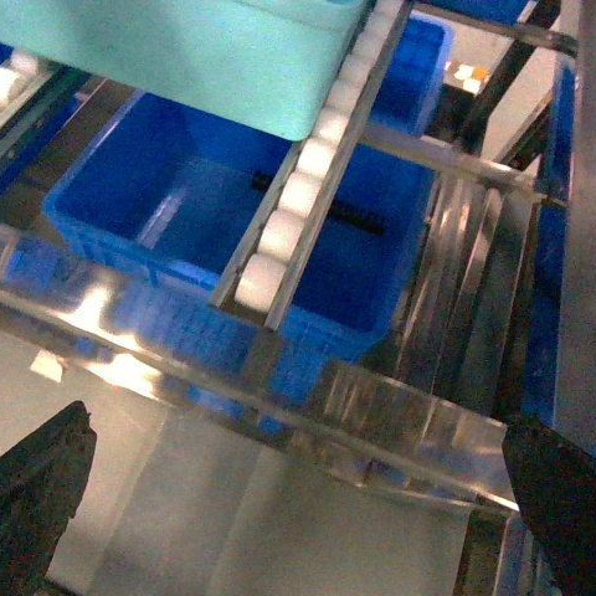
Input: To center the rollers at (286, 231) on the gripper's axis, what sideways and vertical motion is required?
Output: 0.7 cm right, 4.2 cm down
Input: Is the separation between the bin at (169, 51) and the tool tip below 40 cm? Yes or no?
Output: Yes
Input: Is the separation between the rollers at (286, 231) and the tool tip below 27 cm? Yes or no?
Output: Yes
